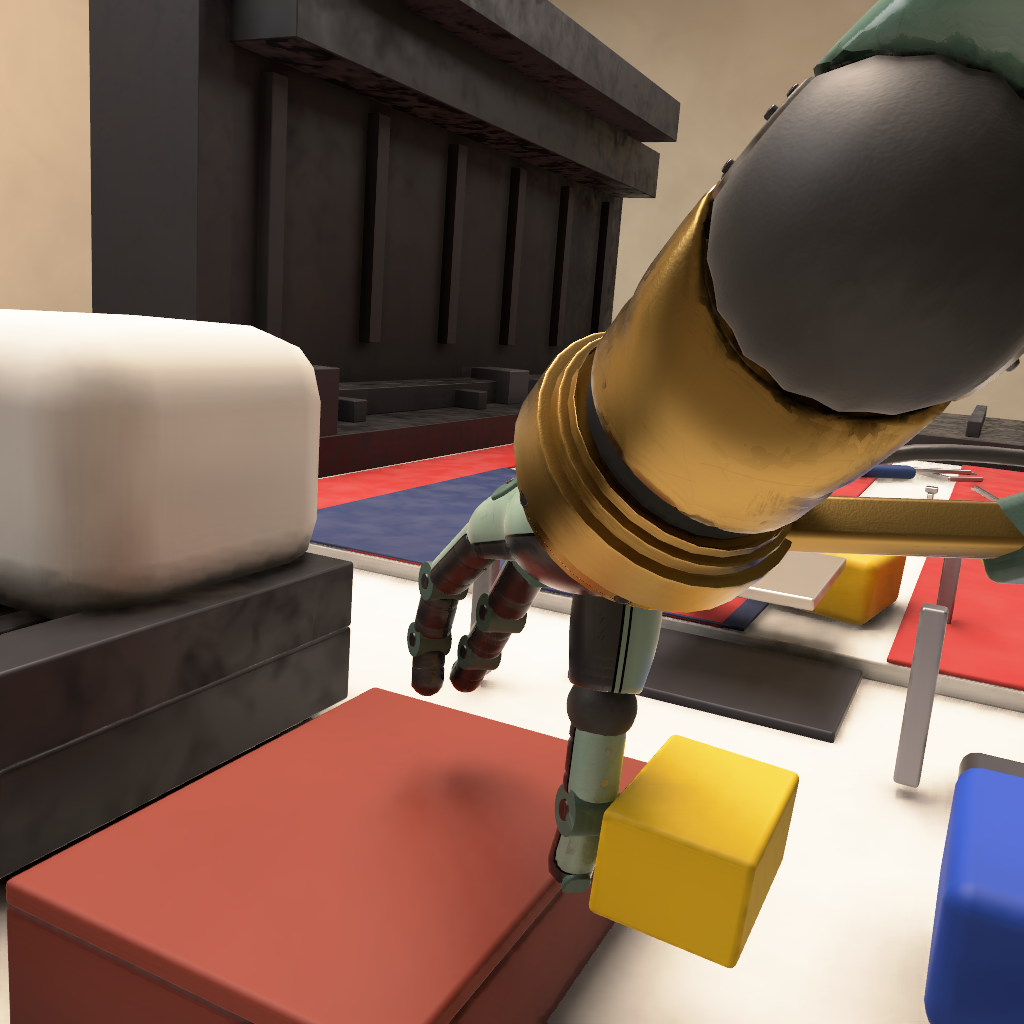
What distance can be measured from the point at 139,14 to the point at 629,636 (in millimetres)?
1188

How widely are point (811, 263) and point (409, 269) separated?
1.491 m

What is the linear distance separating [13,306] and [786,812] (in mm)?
3038

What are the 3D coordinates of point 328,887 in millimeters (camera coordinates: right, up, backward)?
(-53, -107, -278)

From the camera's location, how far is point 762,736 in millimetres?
534

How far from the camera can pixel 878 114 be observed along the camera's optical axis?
0.136m

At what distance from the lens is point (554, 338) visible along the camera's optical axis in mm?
2084

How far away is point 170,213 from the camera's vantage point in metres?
1.171

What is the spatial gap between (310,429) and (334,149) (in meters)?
1.011

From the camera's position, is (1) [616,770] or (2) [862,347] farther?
(1) [616,770]

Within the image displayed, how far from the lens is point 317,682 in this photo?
48.5 cm

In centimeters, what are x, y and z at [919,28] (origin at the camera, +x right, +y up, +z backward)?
(6.0, 7.1, -14.2)

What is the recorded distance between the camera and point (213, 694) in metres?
0.418

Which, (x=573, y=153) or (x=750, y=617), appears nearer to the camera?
(x=750, y=617)

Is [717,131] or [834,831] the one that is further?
[717,131]

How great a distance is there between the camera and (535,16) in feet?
4.747

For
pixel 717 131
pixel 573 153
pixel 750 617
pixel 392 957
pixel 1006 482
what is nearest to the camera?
pixel 392 957

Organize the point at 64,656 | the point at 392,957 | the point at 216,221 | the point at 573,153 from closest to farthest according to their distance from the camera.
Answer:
the point at 392,957 < the point at 64,656 < the point at 216,221 < the point at 573,153

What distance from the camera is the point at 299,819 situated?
31.3cm

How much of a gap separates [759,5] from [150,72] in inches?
134.42

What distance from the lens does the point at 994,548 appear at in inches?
8.21

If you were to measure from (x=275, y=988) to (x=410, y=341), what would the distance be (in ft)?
4.702

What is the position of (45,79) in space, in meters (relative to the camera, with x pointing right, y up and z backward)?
(-1.342, 1.245, -2.792)
